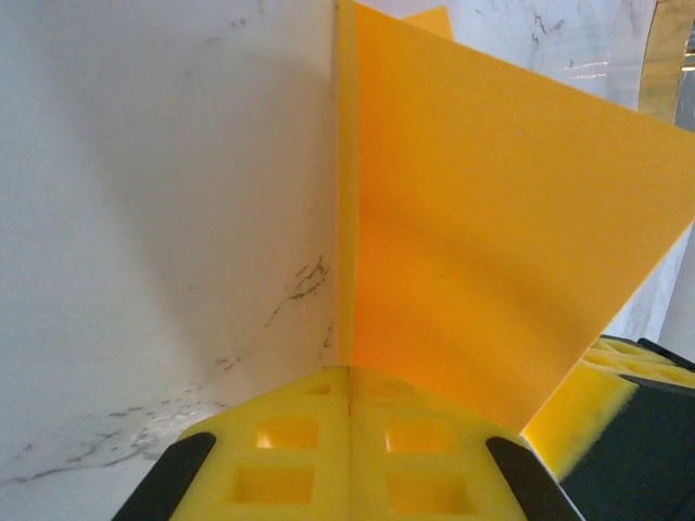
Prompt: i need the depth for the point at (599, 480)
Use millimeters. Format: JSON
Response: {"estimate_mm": 117}

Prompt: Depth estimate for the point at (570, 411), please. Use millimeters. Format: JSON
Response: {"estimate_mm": 119}

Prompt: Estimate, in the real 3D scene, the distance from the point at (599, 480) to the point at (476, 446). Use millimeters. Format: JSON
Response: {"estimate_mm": 84}

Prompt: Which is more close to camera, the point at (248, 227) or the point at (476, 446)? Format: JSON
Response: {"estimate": "point at (476, 446)"}

